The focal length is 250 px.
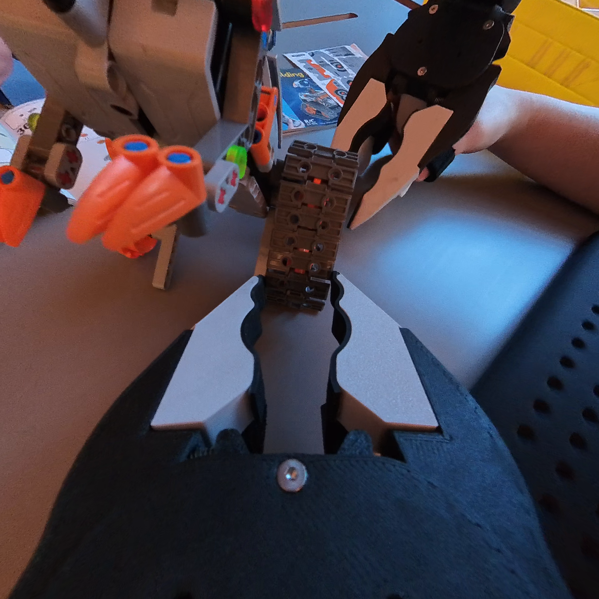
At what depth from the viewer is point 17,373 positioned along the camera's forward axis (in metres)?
0.141

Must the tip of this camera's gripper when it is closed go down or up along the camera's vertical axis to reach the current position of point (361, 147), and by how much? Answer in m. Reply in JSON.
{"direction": "up", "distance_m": 0.117}

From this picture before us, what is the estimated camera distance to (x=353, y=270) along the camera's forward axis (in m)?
0.204

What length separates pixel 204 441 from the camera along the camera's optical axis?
64 millimetres

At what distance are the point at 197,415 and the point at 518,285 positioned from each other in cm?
27.0

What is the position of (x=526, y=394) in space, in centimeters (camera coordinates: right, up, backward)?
(13.9, -5.8, -15.4)

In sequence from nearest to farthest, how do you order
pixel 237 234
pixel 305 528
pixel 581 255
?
pixel 305 528 → pixel 237 234 → pixel 581 255

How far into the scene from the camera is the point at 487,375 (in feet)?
0.561

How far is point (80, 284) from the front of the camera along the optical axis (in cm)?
16.9

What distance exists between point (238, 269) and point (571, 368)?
0.237 m

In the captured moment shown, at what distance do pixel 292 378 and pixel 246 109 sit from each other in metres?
0.137

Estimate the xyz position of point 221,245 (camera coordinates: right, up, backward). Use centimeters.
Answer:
(-6.1, 4.3, -19.8)

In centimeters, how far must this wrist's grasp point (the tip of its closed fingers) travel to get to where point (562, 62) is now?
42.1

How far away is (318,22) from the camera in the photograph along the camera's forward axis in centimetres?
42.3

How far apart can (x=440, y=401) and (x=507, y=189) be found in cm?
32.5

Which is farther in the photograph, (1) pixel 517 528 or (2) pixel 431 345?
(2) pixel 431 345

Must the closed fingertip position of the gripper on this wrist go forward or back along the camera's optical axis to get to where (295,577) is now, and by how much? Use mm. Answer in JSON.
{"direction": "back", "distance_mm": 114}

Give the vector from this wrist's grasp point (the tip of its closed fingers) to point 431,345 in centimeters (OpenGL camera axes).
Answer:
(9.7, -4.8, -3.0)

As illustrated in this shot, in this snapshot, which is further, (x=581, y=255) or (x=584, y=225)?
(x=584, y=225)

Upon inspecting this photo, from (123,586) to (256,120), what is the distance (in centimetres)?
11.4

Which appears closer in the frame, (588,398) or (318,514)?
(318,514)

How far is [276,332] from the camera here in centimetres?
17.2

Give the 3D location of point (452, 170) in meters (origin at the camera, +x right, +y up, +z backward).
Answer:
(0.173, 0.146, -0.284)

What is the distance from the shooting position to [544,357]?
0.168 metres

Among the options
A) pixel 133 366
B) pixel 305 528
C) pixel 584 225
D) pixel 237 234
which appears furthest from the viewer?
pixel 584 225

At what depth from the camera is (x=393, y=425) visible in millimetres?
63

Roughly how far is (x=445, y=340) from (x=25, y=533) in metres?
0.255
